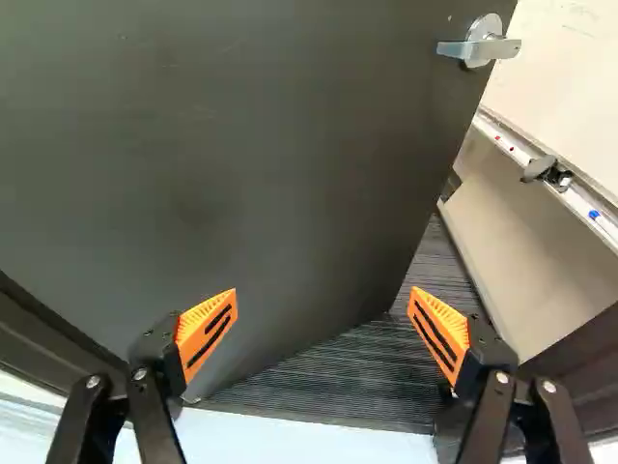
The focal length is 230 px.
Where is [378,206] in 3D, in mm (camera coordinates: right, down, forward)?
(151, -86, 561)

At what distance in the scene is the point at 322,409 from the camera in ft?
2.676

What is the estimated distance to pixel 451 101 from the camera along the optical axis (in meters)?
0.447

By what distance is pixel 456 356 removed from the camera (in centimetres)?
12.0

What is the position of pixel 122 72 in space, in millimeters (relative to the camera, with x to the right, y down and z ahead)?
(-207, -181, 236)

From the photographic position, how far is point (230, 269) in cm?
48.5

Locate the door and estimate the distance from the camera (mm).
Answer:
(242,145), 339 mm

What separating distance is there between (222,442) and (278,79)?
1010 millimetres

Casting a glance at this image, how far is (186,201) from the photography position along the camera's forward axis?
0.355 metres

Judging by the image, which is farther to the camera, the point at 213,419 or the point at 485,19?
the point at 213,419

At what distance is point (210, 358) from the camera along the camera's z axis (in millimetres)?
674

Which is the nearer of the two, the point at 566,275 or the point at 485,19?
the point at 485,19

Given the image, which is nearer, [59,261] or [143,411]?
[143,411]

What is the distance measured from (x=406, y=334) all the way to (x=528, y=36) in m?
1.284

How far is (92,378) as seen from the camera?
0.328 ft

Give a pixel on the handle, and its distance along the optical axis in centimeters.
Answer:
[480,49], 33.6 centimeters

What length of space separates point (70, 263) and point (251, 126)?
34.3cm

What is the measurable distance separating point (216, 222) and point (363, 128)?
12.17 inches

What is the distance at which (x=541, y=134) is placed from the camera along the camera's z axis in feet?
2.561
